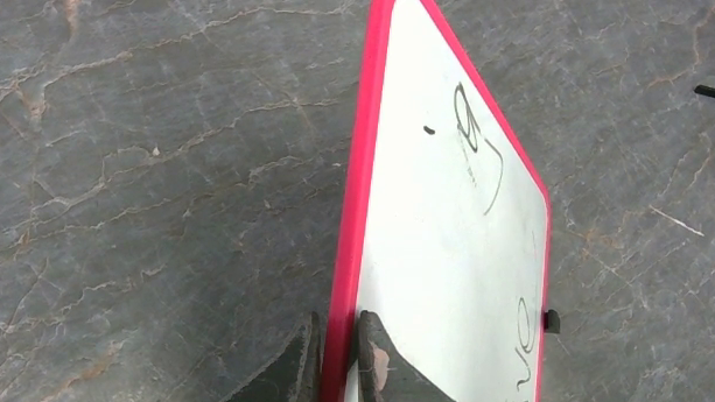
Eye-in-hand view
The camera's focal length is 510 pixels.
To reach the whiteboard near (x=449, y=230), the hand has to go right.
The remaining forward travel before the fingers are even with the whiteboard near (x=449, y=230) is 0.06 m.
